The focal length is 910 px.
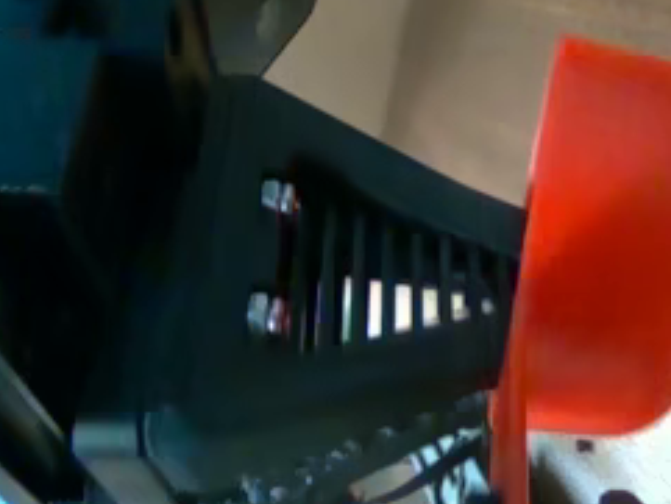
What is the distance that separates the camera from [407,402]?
13.4 centimetres

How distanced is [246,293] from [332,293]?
16 mm

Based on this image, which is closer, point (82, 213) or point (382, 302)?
point (82, 213)

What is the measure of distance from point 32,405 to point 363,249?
5.4 centimetres

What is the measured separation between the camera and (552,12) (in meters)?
0.488

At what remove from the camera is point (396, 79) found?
0.839m

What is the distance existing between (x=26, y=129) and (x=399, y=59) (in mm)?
745

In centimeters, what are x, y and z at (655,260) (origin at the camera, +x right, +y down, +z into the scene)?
(4.3, 0.1, 11.6)

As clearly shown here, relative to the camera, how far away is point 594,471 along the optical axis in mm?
378

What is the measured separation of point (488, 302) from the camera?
0.486 ft

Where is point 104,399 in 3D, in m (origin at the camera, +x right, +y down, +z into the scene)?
(-0.029, 0.019, 0.124)

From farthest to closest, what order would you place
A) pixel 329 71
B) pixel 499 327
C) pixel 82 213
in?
pixel 329 71 → pixel 499 327 → pixel 82 213

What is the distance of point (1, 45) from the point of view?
122mm

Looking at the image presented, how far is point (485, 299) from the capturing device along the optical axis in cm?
14.8

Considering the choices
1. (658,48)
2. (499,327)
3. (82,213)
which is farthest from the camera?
(658,48)

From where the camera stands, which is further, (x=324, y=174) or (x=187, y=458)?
(x=324, y=174)

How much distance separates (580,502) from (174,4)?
32.0 cm

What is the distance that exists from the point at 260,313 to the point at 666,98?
0.066 m

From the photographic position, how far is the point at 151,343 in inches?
5.04

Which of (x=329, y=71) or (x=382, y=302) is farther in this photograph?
(x=329, y=71)

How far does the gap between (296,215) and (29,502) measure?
0.056m

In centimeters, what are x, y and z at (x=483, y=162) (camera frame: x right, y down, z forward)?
(9.6, -5.7, 57.1)

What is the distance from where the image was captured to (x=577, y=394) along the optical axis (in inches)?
4.84
